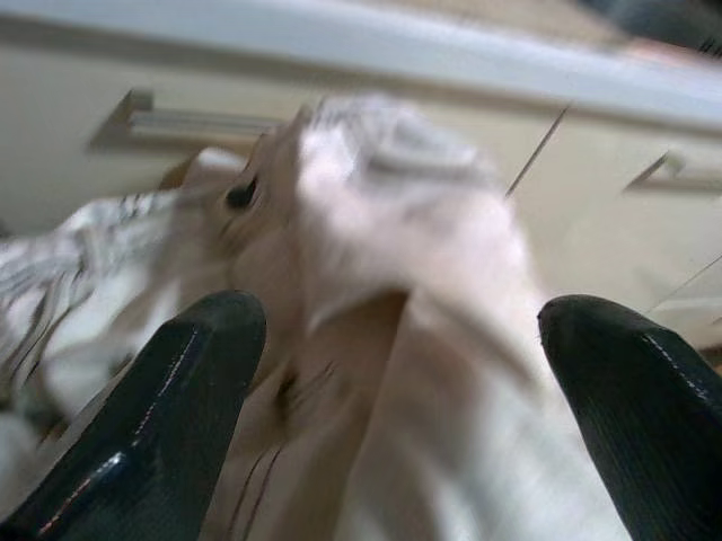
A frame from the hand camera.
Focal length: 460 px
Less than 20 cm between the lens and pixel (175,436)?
yes
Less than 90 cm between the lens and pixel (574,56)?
yes
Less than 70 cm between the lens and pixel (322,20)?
yes
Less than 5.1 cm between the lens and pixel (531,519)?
no
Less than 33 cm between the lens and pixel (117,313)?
yes
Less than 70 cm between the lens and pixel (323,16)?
yes
